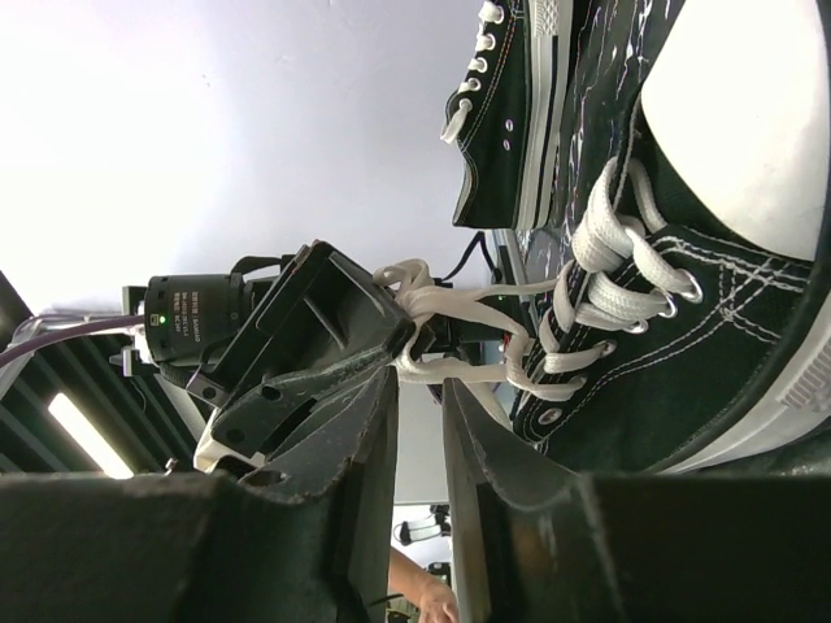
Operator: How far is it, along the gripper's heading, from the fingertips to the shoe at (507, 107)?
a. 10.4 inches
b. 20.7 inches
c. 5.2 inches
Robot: a
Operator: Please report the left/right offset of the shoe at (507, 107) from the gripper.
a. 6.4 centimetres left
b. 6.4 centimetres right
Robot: b
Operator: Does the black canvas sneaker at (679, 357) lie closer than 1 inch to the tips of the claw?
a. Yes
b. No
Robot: b
